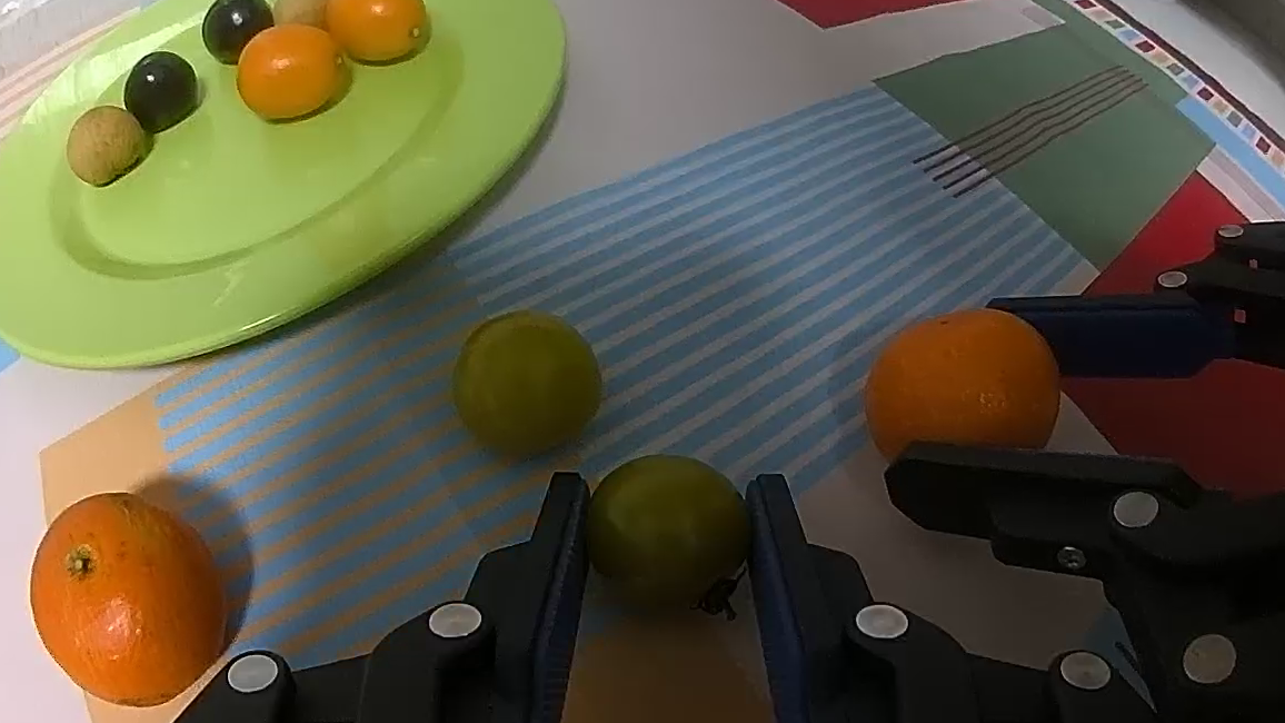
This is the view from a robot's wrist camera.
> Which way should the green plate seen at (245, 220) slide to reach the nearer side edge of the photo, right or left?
left
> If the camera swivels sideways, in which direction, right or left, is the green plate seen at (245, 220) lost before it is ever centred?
right
